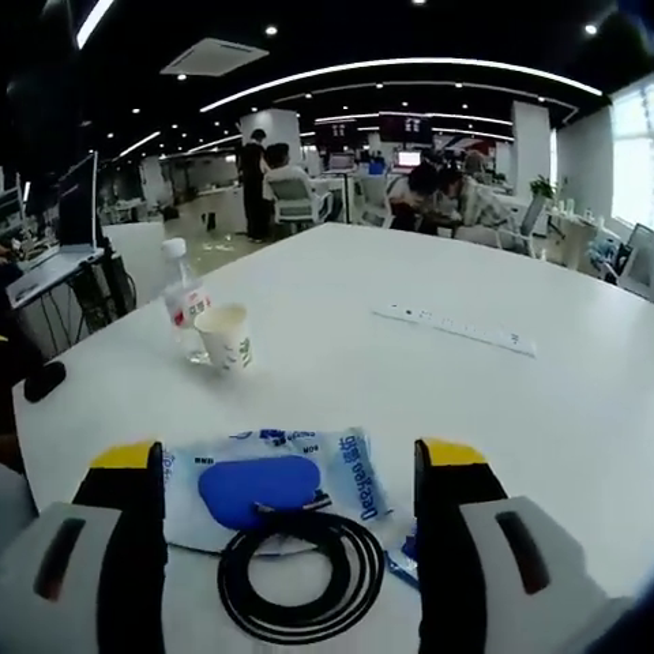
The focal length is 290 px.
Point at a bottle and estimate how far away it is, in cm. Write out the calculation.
Pixel: (180, 307)
Edge pixels: (167, 307), (208, 295)
Size in the image = √((208 − 167)² + (307 − 295)²) = 43 px
Real size ≈ 5.8 cm
Depth = focal length × real size ÷ size in the image = 290 × 5.8 ÷ 43 = 39.1 cm
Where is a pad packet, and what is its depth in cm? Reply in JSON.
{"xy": [357, 472], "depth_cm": 22.6}
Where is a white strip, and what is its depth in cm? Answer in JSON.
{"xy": [455, 330], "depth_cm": 41.1}
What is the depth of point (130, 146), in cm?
437.0
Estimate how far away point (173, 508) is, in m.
0.203
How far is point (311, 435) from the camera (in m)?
0.273
